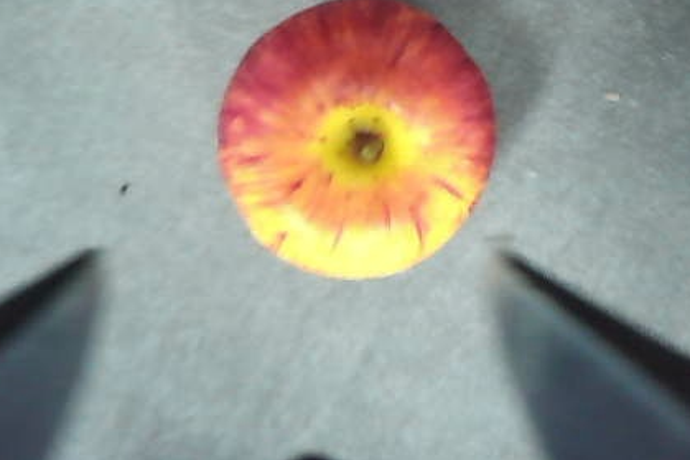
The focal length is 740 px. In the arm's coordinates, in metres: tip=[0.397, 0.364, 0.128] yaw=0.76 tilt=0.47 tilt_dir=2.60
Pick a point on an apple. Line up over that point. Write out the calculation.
Apple: at (358, 129)
Going straight down, the gripper lands at: (326, 246)
Gap right in the image ≈ 0.008 m
Gap up in the image ≈ 0.028 m
Image right, in the arm's axes = (cos(yaw), sin(yaw)) = (cos(0.76), sin(0.76)) = (0.725, 0.689)
Image up, in the arm's axes = (-sin(yaw), cos(yaw)) = (-0.689, 0.725)
Move = gap right · image right + gap up · image up = 0.008 · (0.725, 0.689) + 0.028 · (-0.689, 0.725) = (-0.013, 0.026) m
Goal = tip + move = (0.397, 0.364) + (-0.013, 0.026) = (0.384, 0.390) m
Distance to move = √((-0.013)² + 0.026²) = 0.029 m
Lined up to begin with (within 0.02 m)? 0.029 ≥ 0.02, so no
